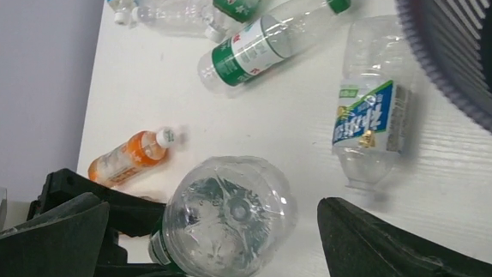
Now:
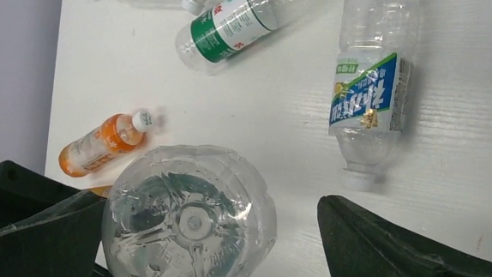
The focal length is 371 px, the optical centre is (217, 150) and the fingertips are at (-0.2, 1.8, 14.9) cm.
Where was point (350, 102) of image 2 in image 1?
[350, 124]
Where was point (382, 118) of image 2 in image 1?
[379, 139]
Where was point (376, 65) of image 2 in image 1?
[374, 91]
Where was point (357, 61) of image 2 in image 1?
[357, 87]
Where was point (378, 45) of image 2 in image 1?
[376, 73]
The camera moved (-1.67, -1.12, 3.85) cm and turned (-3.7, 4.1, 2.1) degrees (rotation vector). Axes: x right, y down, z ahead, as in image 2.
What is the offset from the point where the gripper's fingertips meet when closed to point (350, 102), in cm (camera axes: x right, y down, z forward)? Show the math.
In image 1: (350, 124)
Lens distortion: small
With the camera's turn undone = (350, 124) rotated by (3.7, -4.1, -2.1) degrees = (320, 96)
Shift in x = 320 - 350 = -30 px
Pixels from centre = 320 - 217 = 103 px
Depth = (focal length · move right - pixels from centre · move ahead) / shift = (371 · (-1.67) - 103 · 3.85) / (-30) = (-619.57 - 396.55) / (-30) = -1016.12 / (-30) = 33.9 cm
Right of the camera = (x - centre x) · depth / focal length = (350 - 217) · 33.9 / 371 = 12.2 cm
Down from the camera = (y - centre y) · depth / focal length = (102 - 150) · 33.9 / 371 = -4.4 cm
From the fingertips = (right, down, depth) - fingertips = (12.2, -4.4, 33.9) - (-0.2, 1.8, 14.9) = (12.4, -6.2, 19.0) cm
Between the fingers? no
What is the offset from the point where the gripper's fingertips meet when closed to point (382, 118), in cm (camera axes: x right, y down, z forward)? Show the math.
In image 1: (379, 139)
Lens distortion: small
With the camera's turn undone = (379, 139) rotated by (3.7, -4.1, -2.1) degrees = (348, 110)
Shift in x = 348 - 382 = -34 px
Pixels from centre = 348 - 217 = 131 px
Depth = (focal length · move right - pixels from centre · move ahead) / shift = (371 · (-1.67) - 131 · 3.85) / (-34) = (-619.57 - 504.35) / (-34) = -1123.92 / (-34) = 33.1 cm
Right of the camera = (x - centre x) · depth / focal length = (382 - 217) · 33.1 / 371 = 14.7 cm
Down from the camera = (y - centre y) · depth / focal length = (118 - 150) · 33.1 / 371 = -2.9 cm
From the fingertips = (right, down, depth) - fingertips = (14.7, -2.9, 33.1) - (-0.2, 1.8, 14.9) = (14.9, -4.7, 18.2) cm
Between the fingers? no
